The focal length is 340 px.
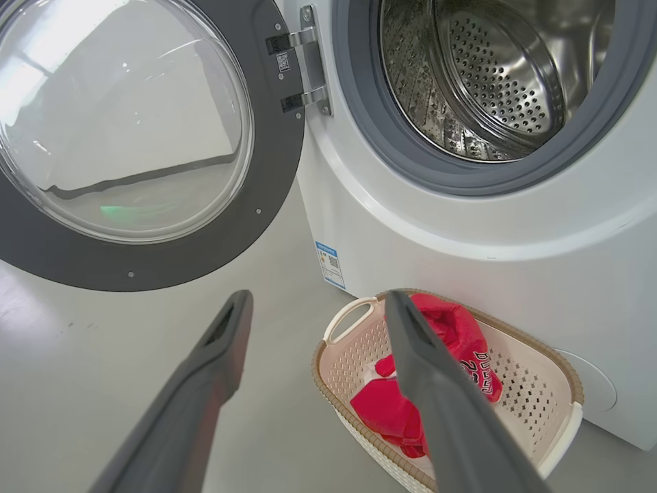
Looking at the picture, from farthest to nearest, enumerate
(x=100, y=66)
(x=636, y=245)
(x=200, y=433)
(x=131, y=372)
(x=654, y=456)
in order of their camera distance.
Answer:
(x=131, y=372), (x=654, y=456), (x=100, y=66), (x=636, y=245), (x=200, y=433)

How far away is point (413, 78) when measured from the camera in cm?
73.4

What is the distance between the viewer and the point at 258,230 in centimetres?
55.1

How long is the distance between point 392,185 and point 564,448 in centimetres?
37.9

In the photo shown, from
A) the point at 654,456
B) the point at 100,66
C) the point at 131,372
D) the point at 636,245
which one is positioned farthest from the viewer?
the point at 131,372

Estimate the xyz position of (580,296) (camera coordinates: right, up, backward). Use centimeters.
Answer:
(27.5, -5.5, -37.5)

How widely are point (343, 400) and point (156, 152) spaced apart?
439mm

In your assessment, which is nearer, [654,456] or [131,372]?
[654,456]

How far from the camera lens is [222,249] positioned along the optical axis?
1.737 ft

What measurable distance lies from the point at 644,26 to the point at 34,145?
57.8 centimetres

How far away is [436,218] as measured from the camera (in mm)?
495

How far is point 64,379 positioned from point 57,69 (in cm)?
72.5

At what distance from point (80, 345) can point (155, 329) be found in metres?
0.22

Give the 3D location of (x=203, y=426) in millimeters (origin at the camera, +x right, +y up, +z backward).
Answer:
(-26, -37, -65)

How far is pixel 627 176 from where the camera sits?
0.31 metres

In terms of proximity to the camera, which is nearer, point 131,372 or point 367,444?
point 367,444

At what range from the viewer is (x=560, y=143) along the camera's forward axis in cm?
33.7

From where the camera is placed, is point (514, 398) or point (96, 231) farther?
point (514, 398)

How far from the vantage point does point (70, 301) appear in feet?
3.37

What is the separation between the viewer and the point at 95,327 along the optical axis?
0.88 meters

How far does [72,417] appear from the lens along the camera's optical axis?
2.092 ft

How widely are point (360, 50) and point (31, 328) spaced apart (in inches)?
46.51

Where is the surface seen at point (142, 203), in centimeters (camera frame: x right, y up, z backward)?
(-25.0, 5.8, -44.1)
